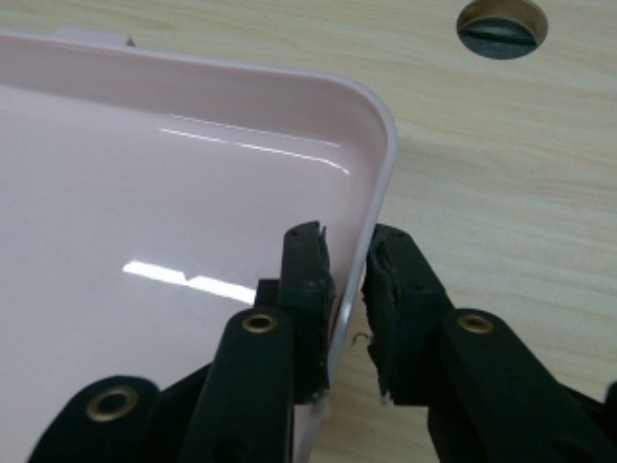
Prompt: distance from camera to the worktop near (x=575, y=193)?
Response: 20.0 centimetres.

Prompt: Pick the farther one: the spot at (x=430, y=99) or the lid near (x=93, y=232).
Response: The spot at (x=430, y=99).

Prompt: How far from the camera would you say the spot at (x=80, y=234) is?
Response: 18.2 centimetres.

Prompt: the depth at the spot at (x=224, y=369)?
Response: 6.1 centimetres.

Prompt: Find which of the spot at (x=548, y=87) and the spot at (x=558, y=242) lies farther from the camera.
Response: The spot at (x=548, y=87).

